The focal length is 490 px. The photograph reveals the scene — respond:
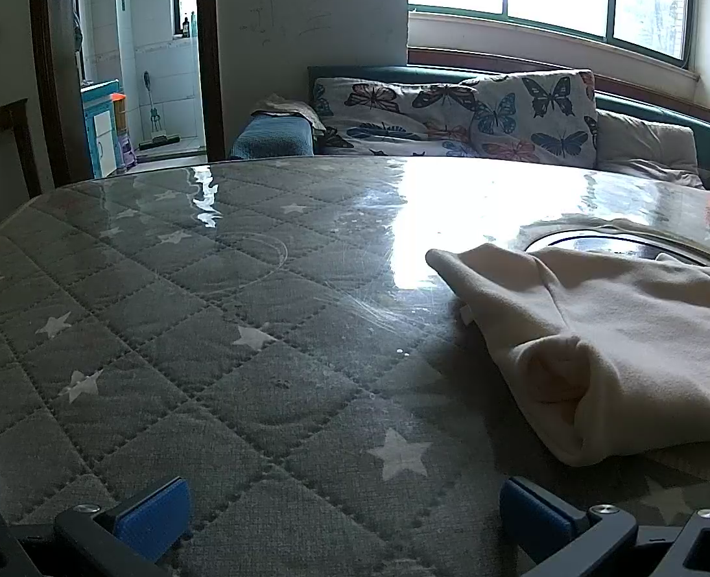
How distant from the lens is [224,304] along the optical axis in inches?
10.52

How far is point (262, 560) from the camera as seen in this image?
0.131 meters

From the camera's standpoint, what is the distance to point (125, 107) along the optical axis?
11.988ft

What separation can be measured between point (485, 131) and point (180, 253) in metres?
1.663

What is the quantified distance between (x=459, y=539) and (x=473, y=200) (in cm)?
35.0

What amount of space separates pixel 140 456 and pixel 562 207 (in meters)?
0.425

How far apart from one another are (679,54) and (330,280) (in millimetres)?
3516

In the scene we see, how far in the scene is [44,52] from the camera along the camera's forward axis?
66.44 inches

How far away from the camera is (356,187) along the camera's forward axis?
1.510 feet

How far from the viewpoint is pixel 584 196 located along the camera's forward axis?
0.485m

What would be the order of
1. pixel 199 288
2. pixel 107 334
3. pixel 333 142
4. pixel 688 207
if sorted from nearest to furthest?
pixel 107 334 → pixel 199 288 → pixel 688 207 → pixel 333 142

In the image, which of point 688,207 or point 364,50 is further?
point 364,50

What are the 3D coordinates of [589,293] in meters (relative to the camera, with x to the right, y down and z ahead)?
(0.131, -0.001, 0.250)

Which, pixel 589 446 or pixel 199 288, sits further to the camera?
pixel 199 288

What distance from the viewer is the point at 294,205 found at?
41.2 cm

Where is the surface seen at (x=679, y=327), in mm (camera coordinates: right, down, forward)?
(177, 14, 220)

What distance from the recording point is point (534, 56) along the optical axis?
2380mm
